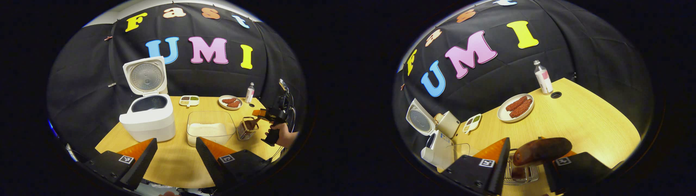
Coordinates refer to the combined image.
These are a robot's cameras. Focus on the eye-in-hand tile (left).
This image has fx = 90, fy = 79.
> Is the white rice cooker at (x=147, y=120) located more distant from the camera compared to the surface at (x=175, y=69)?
No
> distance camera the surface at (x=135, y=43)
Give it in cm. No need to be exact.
65 centimeters
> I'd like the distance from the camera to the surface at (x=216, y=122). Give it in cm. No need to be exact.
41 centimeters
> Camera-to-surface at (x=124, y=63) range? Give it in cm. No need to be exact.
76 centimeters
